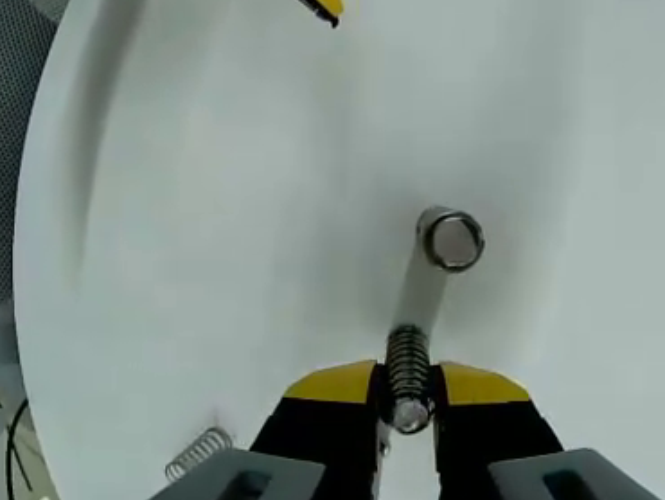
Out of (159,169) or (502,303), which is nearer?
(502,303)

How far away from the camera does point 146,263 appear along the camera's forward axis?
0.17 metres

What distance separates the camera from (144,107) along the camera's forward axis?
16.0 cm

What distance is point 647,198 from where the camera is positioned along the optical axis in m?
0.12

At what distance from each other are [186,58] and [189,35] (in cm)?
1.2

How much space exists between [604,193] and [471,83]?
0.07m

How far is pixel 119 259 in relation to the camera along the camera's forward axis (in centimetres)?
17.1

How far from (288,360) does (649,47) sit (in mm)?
219

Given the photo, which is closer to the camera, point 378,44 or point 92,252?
point 378,44

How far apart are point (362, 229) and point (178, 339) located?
10.2 centimetres

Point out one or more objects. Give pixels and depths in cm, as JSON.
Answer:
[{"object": "spring", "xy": [407, 357], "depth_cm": 12.6}]

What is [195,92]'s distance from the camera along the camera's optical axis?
0.506 ft

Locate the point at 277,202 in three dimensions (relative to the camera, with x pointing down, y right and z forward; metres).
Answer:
(-0.019, -0.022, 0.152)

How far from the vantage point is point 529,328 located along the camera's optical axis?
0.14 m

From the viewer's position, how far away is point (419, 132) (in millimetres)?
138

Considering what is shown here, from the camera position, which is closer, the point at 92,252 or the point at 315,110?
the point at 315,110

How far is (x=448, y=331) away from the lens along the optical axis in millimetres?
144

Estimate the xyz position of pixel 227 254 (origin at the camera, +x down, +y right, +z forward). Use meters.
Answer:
(0.003, -0.045, 0.158)
